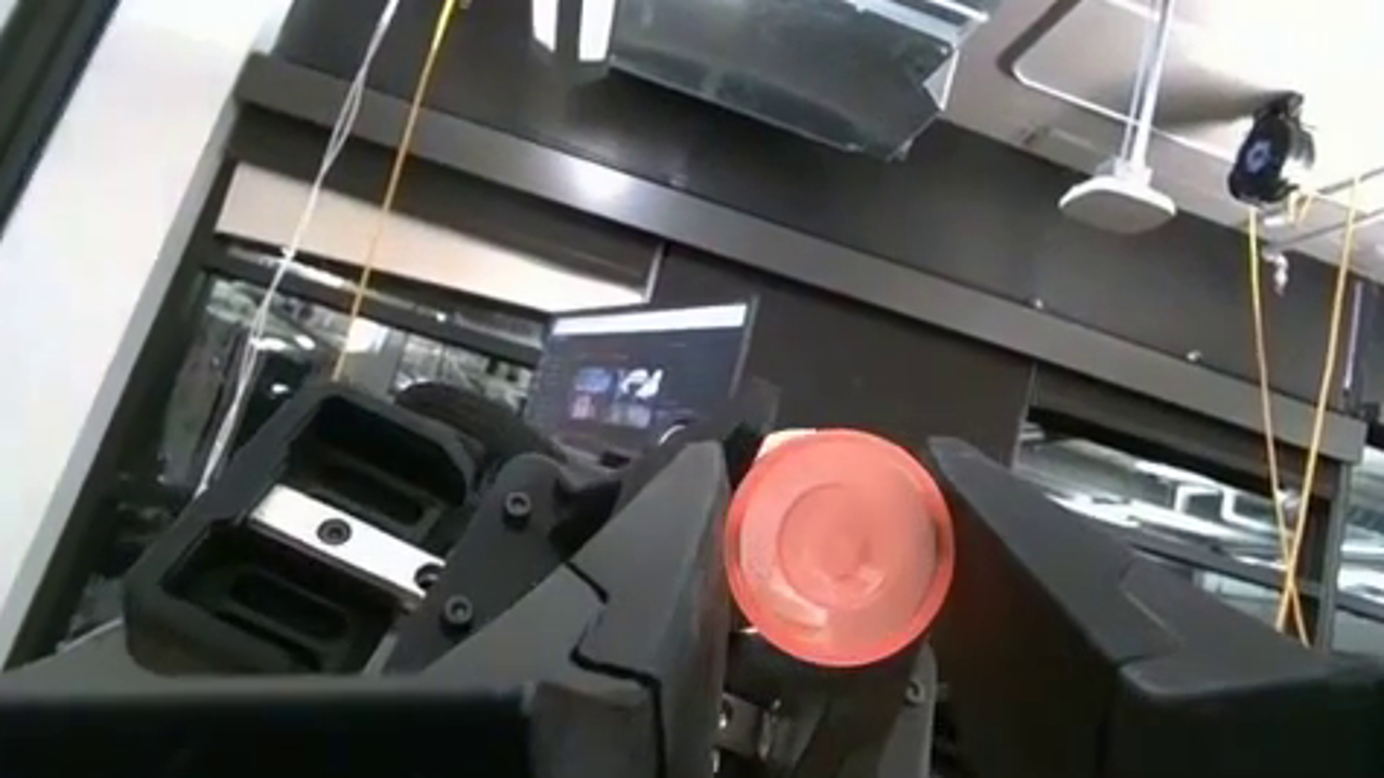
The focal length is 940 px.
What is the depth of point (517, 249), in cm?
346.0
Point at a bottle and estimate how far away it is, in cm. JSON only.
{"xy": [840, 543], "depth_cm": 9.1}
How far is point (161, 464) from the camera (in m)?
3.205
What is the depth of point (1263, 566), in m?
3.665
